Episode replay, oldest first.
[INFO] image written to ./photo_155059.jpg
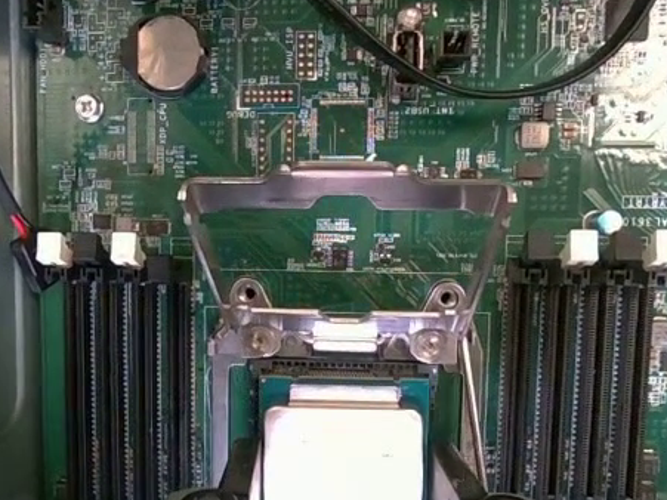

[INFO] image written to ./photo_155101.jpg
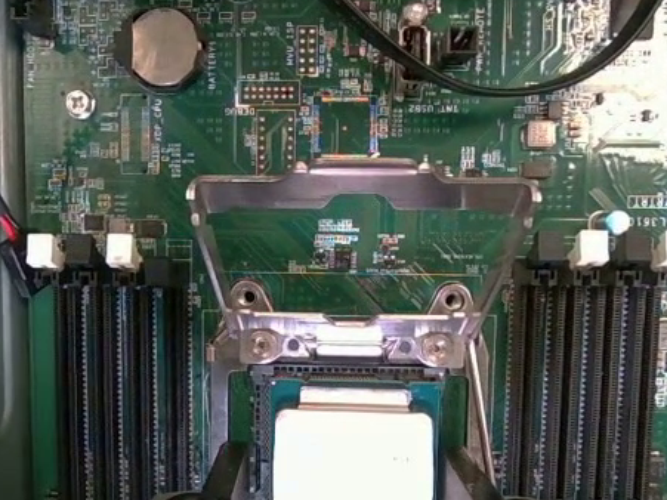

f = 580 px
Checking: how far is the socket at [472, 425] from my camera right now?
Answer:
15.7cm
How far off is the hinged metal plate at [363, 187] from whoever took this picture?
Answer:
10.0cm
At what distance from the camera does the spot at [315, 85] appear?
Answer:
16.0cm
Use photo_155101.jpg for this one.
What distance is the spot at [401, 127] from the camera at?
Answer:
16.0cm
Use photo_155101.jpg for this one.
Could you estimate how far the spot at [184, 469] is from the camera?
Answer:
15.7cm
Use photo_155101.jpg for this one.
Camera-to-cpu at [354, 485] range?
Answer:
14.9cm
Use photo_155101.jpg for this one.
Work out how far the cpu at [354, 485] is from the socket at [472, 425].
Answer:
3.6cm
